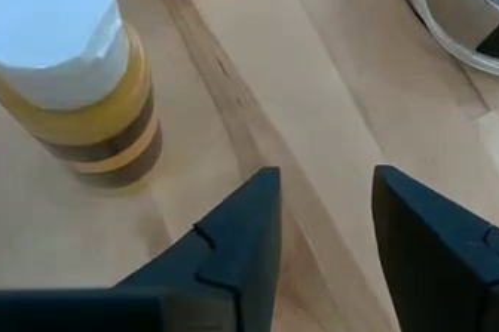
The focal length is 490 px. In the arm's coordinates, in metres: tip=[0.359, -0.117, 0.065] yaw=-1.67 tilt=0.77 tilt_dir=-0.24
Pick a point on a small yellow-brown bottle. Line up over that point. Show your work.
Small yellow-brown bottle: at (63, 68)
Where the gripper would land: (292, 240)
Gap right in the image ≈ -0.055 m
Gap up in the image ≈ 0.016 m
Image right, in the arm's axes = (cos(yaw), sin(yaw)) = (cos(-1.67), sin(-1.67)) = (-0.099, -0.995)
Image up, in the arm's axes = (-sin(yaw), cos(yaw)) = (0.995, -0.099)
Move = gap right × image right + gap up × image up = -0.055 × (-0.099, -0.995) + 0.016 × (0.995, -0.099) = (0.021, 0.053) m
New position = tip + move = (0.359, -0.117) + (0.021, 0.053) = (0.380, -0.064) m
Distance to move = √(0.021² + 0.053²) = 0.057 m
Lined up already (within 0.02 m)? 0.057 ≥ 0.02, so no
